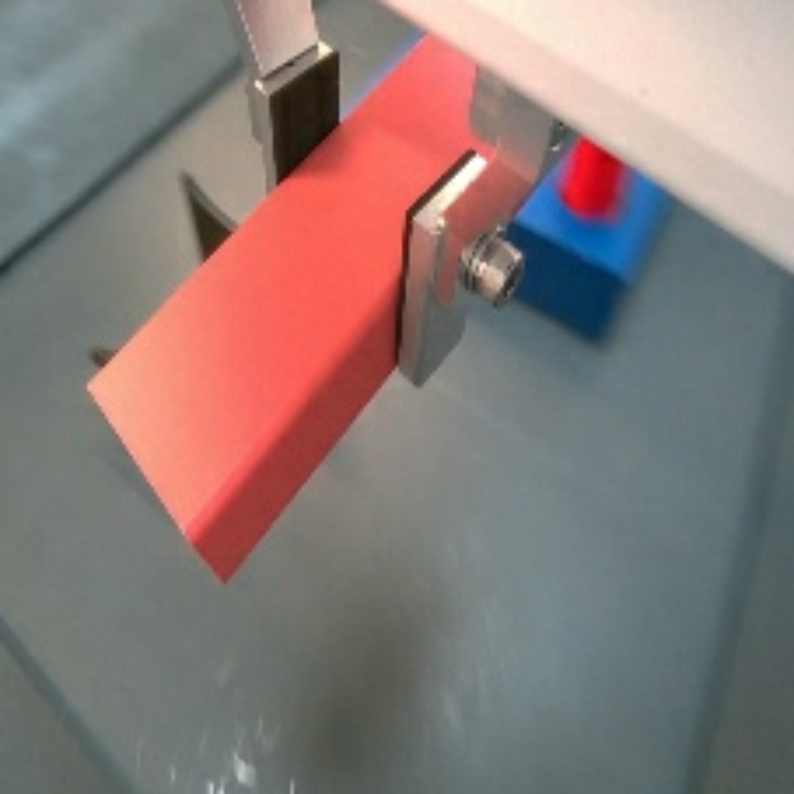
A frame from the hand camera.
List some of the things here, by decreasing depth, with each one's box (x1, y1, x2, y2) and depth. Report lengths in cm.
1. blue block: [507, 168, 668, 339], 35.4 cm
2. red cylinder: [560, 140, 626, 220], 34.6 cm

